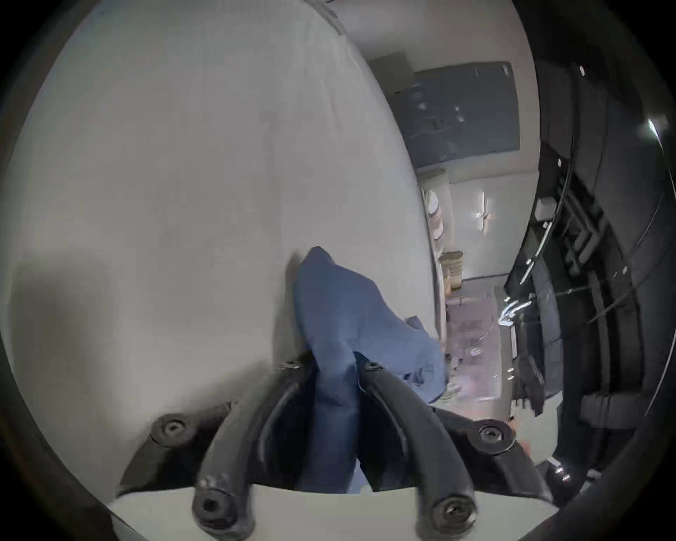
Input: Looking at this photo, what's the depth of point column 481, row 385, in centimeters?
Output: Approximately 451.1 centimeters.
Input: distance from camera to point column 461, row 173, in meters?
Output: The depth is 2.589 meters.
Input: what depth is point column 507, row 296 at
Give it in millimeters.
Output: Close to 4929 millimeters.
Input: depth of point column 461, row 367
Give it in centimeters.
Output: About 535.9 centimeters from the camera.
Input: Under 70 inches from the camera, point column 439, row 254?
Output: no
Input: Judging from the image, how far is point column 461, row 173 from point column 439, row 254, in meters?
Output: 1.639 meters or so.
